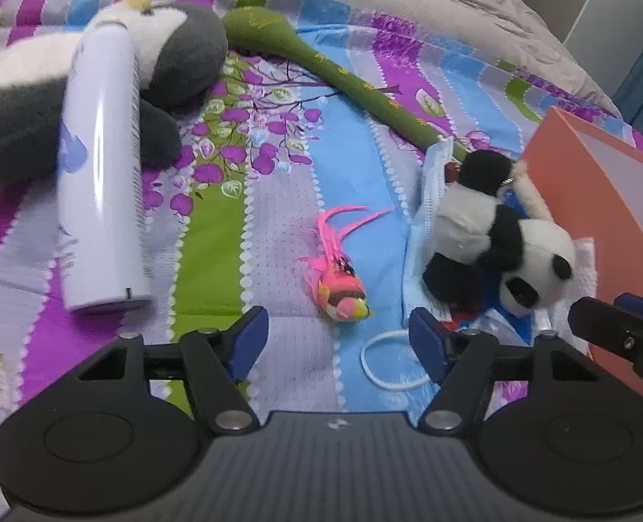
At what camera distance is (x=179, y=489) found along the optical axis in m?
0.042

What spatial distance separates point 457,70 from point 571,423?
58.9 cm

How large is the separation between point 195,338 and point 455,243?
0.175 meters

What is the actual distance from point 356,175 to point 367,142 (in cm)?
5.7

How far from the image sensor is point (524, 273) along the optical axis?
0.185 metres

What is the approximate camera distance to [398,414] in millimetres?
62

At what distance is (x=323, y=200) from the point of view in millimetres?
281

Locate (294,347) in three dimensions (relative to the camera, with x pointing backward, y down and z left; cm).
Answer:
(-21.4, 5.3, 1.7)

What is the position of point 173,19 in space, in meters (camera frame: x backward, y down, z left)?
(-0.249, -0.217, 0.140)

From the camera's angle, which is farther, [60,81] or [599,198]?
[599,198]

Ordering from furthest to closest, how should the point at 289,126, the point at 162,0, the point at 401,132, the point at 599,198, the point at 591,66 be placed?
1. the point at 591,66
2. the point at 162,0
3. the point at 401,132
4. the point at 289,126
5. the point at 599,198

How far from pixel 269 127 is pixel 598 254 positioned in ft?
1.022

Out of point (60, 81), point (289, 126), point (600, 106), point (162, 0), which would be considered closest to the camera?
point (60, 81)

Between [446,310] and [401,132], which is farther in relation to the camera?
[401,132]

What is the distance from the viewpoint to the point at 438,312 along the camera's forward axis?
0.749ft

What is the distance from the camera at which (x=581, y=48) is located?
131.5 cm

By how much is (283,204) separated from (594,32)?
2162 mm

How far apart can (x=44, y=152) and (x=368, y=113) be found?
32.9cm

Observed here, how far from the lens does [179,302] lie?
21.4 centimetres

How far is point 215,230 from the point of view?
0.822 ft

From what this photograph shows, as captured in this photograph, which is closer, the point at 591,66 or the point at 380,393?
the point at 380,393

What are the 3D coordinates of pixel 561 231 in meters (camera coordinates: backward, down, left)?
(-0.185, -0.016, -0.148)

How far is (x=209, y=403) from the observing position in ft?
0.215
